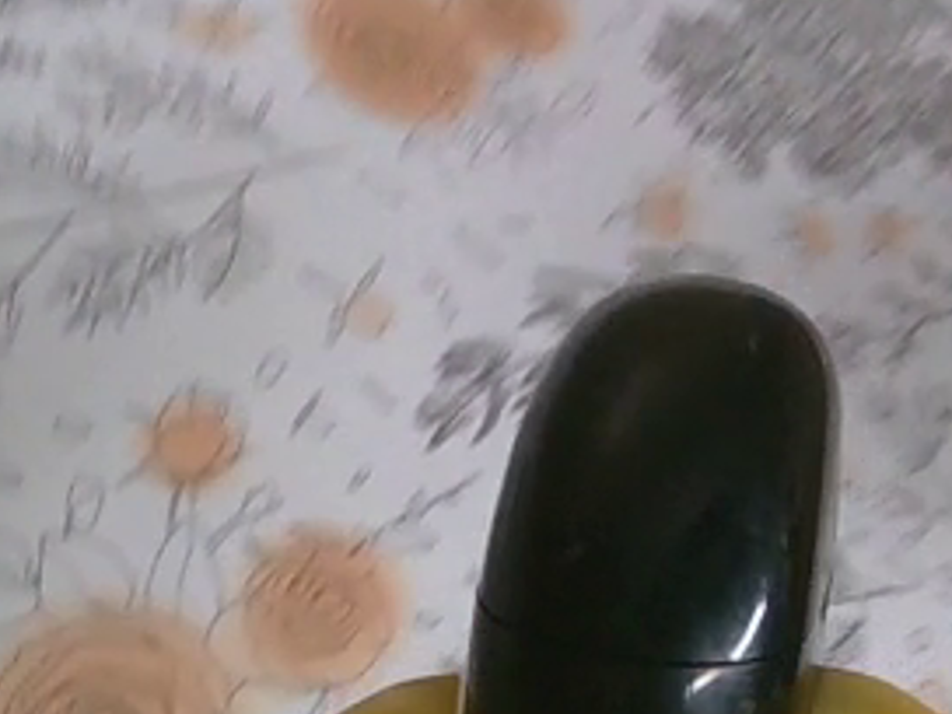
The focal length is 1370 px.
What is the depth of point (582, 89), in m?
0.354
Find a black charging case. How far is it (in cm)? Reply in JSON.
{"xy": [656, 551], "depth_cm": 7.4}
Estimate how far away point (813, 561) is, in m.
0.080
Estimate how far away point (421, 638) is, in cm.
24.9
